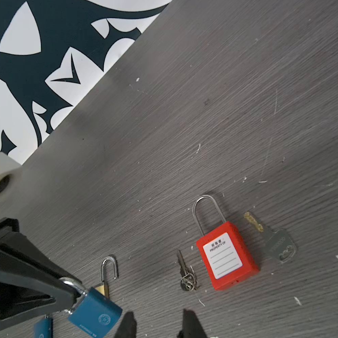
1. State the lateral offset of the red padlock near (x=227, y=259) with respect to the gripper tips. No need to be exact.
Maybe 0.06 m right.
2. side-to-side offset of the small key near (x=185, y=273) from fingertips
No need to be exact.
Should be 0.03 m right.
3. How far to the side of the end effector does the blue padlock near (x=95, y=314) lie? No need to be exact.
0.05 m left, roughly.
